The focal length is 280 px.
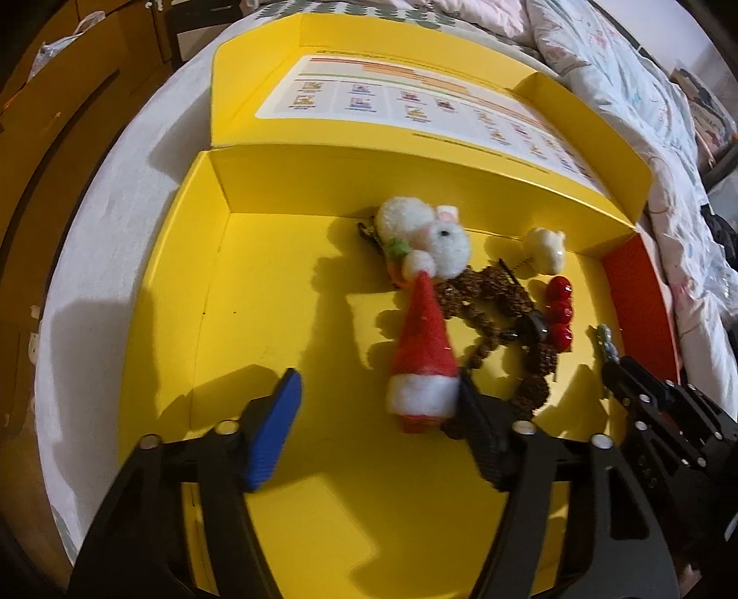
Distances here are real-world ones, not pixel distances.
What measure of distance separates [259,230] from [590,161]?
31.6 centimetres

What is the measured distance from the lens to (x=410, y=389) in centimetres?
9.8

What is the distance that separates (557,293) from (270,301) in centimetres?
17.7

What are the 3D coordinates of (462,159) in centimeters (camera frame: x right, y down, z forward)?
(5.1, -7.8, 13.8)

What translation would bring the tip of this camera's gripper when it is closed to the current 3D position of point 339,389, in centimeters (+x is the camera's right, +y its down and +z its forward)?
(-1.5, 0.9, 0.4)

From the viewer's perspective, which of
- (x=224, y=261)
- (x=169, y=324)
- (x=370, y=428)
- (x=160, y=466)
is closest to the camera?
(x=160, y=466)

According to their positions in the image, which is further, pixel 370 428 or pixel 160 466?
pixel 370 428

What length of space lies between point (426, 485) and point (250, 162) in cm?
19.2

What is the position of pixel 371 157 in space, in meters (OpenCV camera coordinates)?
(0.000, -0.073, 0.134)

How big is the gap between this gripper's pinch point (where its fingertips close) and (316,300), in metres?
0.049

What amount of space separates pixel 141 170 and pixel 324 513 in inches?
10.52

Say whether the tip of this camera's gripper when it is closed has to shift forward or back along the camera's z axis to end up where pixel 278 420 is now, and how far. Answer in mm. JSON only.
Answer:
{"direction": "back", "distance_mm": 47}

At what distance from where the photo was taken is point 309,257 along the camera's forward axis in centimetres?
16.0

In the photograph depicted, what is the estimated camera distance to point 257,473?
6.2cm

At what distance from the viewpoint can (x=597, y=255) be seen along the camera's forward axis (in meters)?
0.199

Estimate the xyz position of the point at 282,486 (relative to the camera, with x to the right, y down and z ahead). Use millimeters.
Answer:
(-43, 91, 112)

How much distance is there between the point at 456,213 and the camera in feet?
0.545

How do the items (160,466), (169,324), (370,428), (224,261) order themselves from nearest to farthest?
1. (160,466)
2. (169,324)
3. (370,428)
4. (224,261)

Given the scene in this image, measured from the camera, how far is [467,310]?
0.155m

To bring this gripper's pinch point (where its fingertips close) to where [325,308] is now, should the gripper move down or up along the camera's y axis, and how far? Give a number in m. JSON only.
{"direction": "up", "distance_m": 0.030}

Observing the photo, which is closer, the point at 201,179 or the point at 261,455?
the point at 261,455

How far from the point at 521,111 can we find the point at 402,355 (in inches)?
11.61

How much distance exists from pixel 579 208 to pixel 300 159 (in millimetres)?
186

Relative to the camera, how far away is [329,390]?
0.438 ft

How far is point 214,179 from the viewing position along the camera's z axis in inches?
5.23

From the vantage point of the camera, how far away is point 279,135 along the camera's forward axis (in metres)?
0.125

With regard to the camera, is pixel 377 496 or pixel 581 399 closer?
pixel 377 496
